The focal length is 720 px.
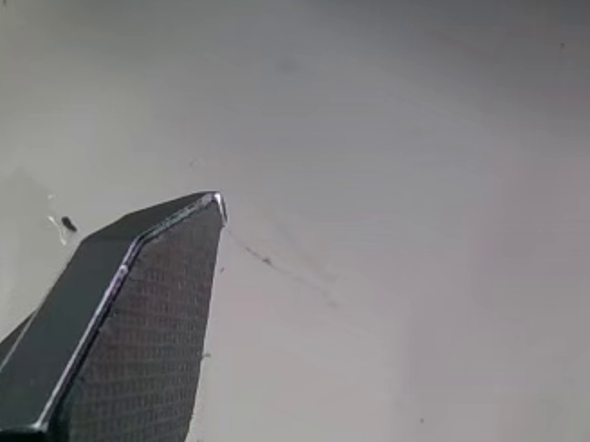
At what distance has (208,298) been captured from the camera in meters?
0.096

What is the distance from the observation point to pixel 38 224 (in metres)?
0.172

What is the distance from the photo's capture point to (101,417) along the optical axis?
66mm

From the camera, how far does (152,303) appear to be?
78 millimetres

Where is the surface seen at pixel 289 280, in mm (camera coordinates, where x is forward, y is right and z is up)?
(159, -1, -13)

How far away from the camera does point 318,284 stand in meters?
0.158

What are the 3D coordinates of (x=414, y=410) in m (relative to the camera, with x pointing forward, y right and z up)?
(0.152, 0.025, -0.040)

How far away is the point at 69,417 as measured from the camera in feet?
0.204

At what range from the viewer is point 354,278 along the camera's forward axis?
158 millimetres

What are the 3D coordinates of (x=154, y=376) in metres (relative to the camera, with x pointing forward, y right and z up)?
(0.077, -0.014, -0.016)

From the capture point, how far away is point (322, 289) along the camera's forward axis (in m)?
0.158

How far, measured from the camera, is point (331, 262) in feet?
0.523
